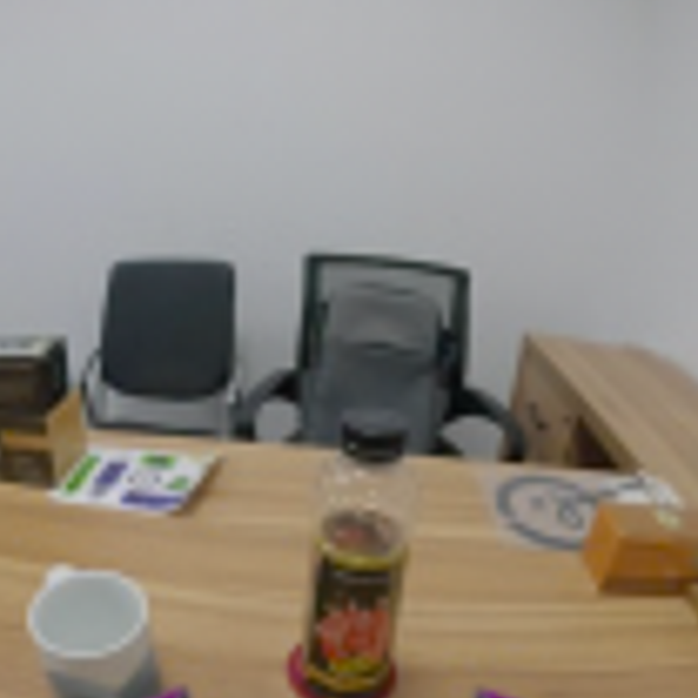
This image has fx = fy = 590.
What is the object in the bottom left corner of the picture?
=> It is a white mug.
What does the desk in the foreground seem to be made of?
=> Wood or wood-look laminate
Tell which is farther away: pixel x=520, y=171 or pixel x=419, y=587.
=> pixel x=520, y=171
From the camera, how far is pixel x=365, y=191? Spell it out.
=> one hundred seventy-three centimetres
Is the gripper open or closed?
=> The gripper looks open, with its two purple tips set apart at the bottom edge.
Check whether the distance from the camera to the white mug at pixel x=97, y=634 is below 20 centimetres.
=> no
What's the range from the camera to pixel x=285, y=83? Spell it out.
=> one hundred sixty-three centimetres
